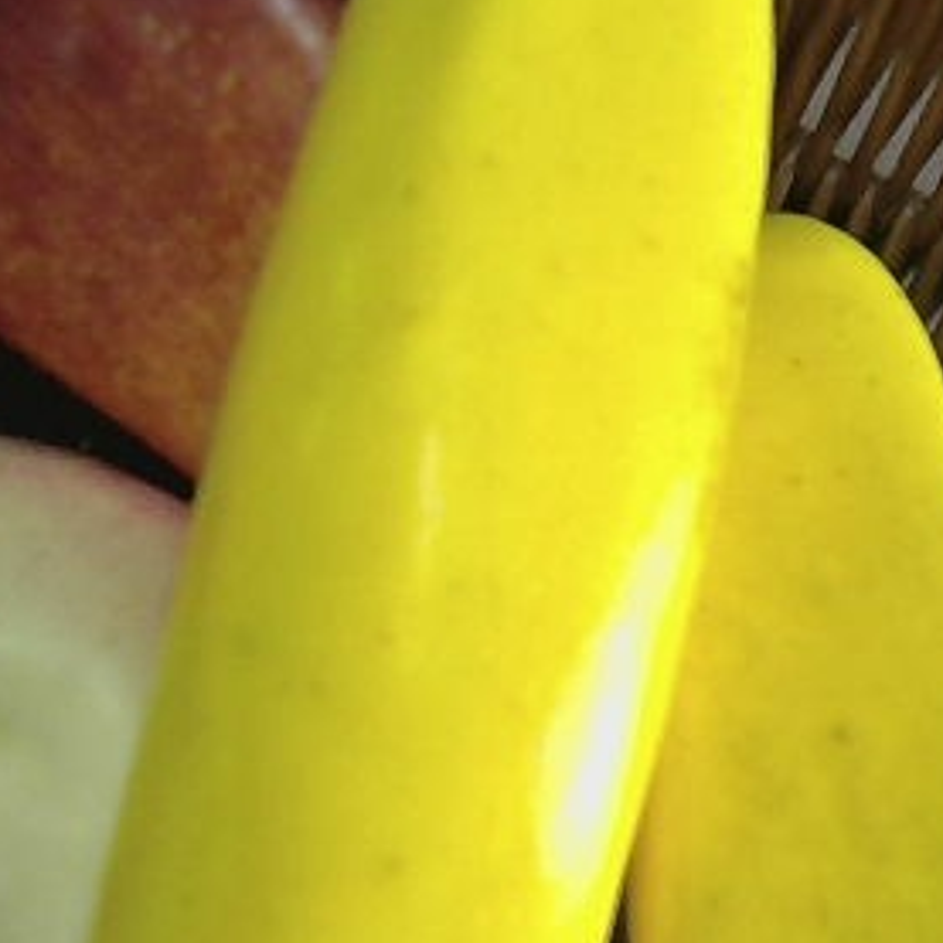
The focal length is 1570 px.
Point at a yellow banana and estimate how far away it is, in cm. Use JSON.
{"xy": [485, 372], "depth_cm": 10.9}
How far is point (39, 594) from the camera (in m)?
0.146
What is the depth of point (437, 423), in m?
0.108
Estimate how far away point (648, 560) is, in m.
0.113
